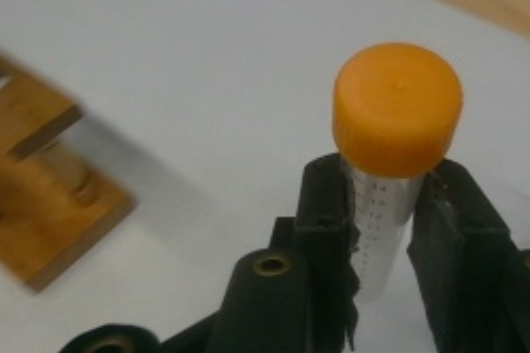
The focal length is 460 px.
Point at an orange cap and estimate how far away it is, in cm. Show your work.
Position in the image: (396, 90)
Opposite edges: (394, 177), (400, 43)
Apparent size = sqrt((400 - 394)^2 + (177 - 43)^2) = 134 px
True size ≈ 1.8 cm
Depth = focal length * true size / apparent size = 460 * 1.8 / 134 = 6.2 cm
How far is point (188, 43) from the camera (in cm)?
36.3
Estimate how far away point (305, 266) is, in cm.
7.0
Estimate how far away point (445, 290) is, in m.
0.079
